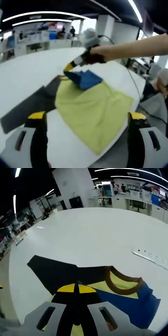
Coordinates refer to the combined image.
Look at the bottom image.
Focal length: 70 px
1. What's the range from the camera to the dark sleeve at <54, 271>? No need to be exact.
29 centimetres
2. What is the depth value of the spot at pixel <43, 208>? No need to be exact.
432 centimetres
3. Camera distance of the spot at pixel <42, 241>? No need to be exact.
51 centimetres
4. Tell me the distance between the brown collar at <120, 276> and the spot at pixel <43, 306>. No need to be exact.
23 centimetres
